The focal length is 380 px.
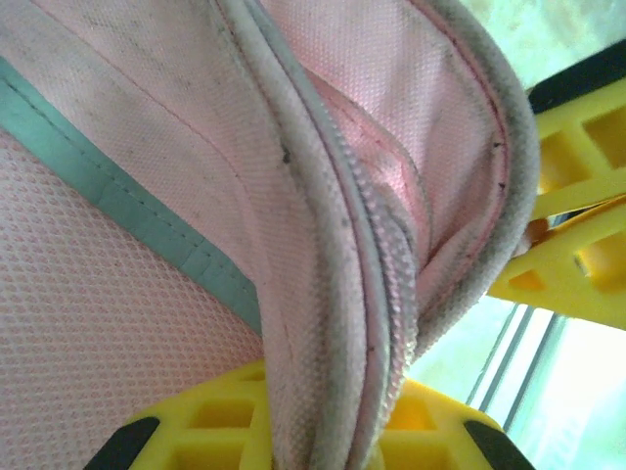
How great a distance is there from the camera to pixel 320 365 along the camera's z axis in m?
0.053

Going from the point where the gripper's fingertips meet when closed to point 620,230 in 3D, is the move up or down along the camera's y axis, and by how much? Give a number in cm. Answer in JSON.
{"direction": "up", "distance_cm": 3.5}

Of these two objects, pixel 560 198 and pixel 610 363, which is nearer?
pixel 560 198

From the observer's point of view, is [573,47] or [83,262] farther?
[573,47]

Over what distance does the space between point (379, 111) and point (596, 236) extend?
4.8 centimetres

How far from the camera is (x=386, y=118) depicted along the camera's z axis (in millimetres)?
77

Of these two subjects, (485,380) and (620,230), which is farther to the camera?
(485,380)

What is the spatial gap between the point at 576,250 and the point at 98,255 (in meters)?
0.117

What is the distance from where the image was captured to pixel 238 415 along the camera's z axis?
71mm

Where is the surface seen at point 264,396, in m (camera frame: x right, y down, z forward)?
(-0.008, 0.030, 0.071)

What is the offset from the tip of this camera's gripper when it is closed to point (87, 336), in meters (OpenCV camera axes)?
(-0.064, -0.006, 0.013)

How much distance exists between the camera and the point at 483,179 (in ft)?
0.240

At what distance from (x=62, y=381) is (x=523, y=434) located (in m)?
0.305

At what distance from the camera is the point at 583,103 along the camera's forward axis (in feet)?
0.238

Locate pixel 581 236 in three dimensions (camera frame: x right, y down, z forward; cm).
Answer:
(5.3, 0.0, 7.4)

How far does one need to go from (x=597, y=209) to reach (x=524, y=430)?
274 mm

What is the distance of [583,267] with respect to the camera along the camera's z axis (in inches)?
3.01

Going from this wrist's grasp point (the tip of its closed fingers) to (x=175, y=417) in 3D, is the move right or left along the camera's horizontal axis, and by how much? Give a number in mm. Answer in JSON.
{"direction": "left", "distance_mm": 24}

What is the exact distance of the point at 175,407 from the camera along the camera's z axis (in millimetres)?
67

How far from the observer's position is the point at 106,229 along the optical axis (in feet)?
0.352

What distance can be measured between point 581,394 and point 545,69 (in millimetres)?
287

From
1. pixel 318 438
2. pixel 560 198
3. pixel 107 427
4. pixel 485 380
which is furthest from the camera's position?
pixel 485 380

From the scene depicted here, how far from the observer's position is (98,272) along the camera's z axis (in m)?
0.108

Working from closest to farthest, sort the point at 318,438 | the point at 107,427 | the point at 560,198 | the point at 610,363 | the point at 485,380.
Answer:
the point at 318,438 < the point at 560,198 < the point at 107,427 < the point at 485,380 < the point at 610,363

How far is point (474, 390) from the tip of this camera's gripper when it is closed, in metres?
0.210

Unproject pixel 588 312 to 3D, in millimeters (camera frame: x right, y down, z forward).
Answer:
(56, 16, 77)
